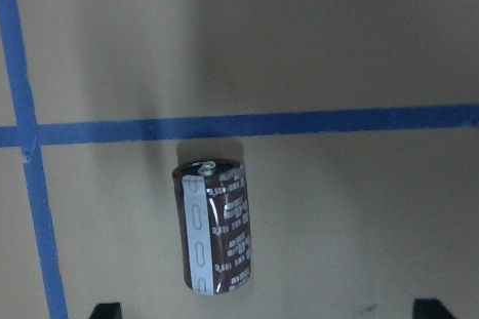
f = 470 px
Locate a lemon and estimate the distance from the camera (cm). no lemon visible
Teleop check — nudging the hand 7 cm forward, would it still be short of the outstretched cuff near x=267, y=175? outstretched cuff not found
Locate a capacitor with one point. x=212, y=227
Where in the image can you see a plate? plate not visible
